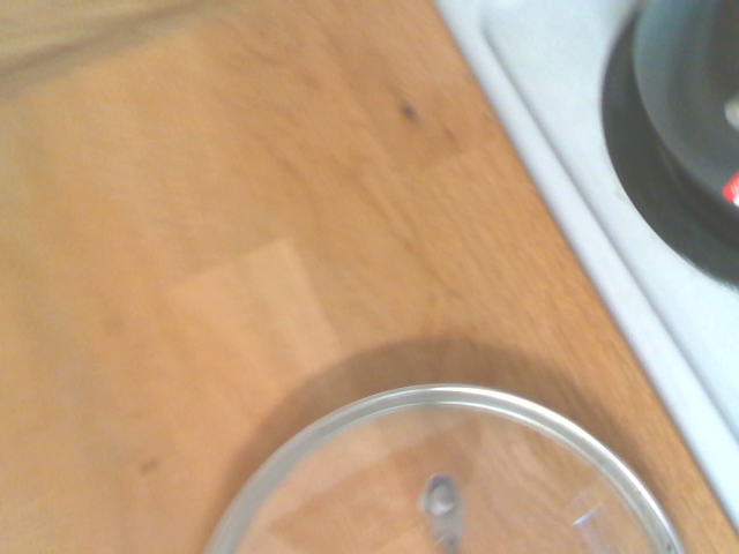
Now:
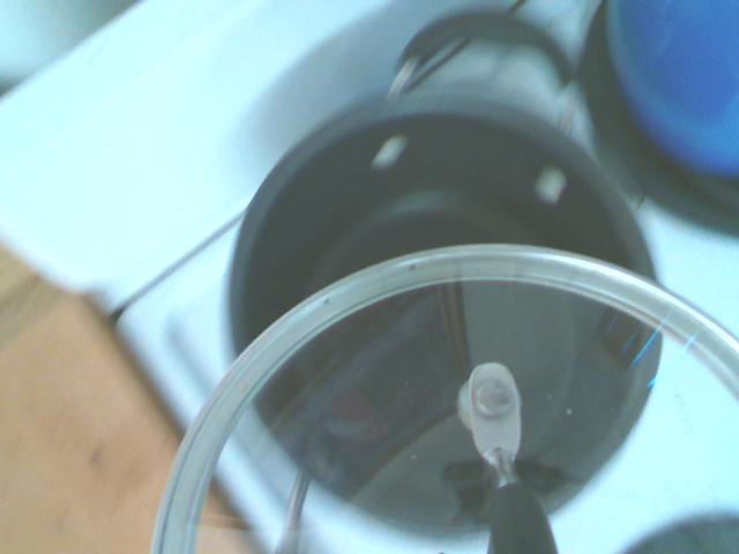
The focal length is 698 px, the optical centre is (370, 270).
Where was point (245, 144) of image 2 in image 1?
out of view
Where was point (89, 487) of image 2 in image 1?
[396, 122]
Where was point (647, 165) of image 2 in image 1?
out of view
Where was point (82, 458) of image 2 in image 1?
[392, 89]
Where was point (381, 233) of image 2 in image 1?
out of view
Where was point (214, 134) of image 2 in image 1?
out of view
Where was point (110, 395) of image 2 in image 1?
[433, 29]
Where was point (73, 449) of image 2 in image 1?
[382, 77]
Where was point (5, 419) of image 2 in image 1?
[305, 27]
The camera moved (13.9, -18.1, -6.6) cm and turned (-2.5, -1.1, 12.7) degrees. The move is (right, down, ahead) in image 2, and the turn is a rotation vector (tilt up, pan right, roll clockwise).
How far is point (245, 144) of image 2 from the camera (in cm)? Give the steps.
Match in image 1: out of view, so can't triangulate
Depth by eye ≈ 33.3 cm
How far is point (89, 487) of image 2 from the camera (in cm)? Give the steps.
Match in image 1: (396, 122)
Lens distortion: small
With the camera's turn undone = (396, 122) rotated by (2.5, 1.1, -12.7) degrees = (373, 86)
Disparity in y = 86 - 487 = -401 px
Pixels from centre = 86 - 270 = -184 px
Depth = (focal length * move down - pixels from centre * move ahead) / disparity = (698 * (-18.1) - (-184) * (-6.6)) / (-401) = (-12633.8 - 1214.4) / (-401) = -13848.2 / (-401) = 34.5 cm
